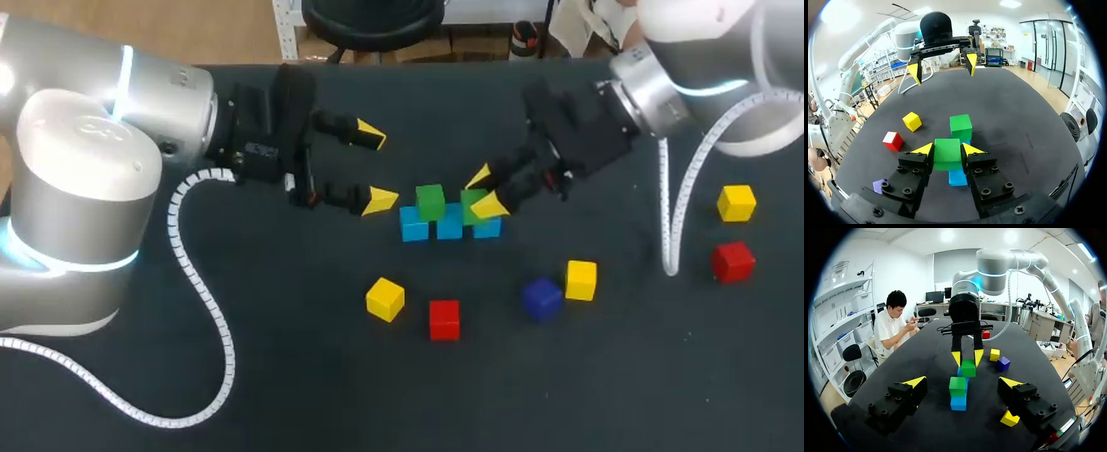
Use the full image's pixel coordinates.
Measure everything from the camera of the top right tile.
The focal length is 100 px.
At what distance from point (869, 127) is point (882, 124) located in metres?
0.07

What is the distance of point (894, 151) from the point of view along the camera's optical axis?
17.2 centimetres

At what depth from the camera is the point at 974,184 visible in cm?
5.0

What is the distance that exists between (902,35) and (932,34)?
171 millimetres

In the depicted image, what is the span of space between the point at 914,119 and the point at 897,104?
177 millimetres

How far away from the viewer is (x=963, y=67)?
11.261 feet

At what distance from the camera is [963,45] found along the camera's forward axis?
6.98 inches

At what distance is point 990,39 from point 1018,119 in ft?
14.91

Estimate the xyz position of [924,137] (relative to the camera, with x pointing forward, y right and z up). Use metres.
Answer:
(0.199, -0.058, -0.063)

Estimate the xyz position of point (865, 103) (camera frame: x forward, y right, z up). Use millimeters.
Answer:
(2394, -2841, 158)

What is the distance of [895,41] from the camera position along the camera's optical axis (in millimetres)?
276

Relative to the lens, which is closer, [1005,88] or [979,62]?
[1005,88]

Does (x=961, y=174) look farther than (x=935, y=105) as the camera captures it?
No

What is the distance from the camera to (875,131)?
0.23m

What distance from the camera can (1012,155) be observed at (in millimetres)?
135

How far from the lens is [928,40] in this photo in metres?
0.18

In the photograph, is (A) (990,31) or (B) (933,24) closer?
(B) (933,24)
